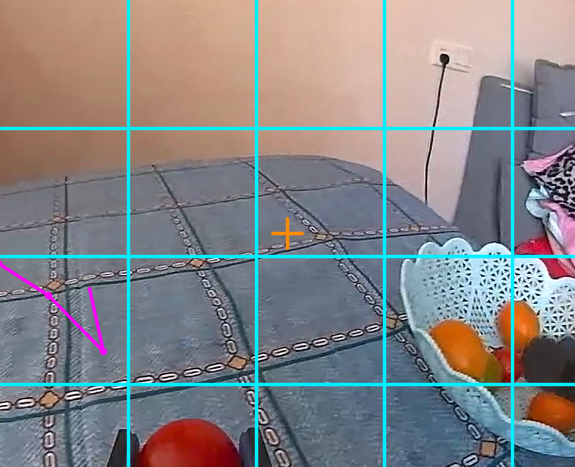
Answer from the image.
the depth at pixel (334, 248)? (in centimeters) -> 43
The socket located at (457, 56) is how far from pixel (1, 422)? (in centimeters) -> 166
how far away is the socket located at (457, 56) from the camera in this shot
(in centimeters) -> 145
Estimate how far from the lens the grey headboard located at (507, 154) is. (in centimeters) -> 153
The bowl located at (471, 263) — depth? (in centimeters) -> 36
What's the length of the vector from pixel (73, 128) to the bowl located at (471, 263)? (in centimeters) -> 109
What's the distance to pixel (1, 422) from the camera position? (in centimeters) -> 21
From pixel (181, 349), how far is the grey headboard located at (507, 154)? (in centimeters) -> 159
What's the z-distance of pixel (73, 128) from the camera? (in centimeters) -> 111
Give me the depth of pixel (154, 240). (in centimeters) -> 42
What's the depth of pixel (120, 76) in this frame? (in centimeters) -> 110
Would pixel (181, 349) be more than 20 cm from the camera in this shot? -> Yep.
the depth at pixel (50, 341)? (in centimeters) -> 28
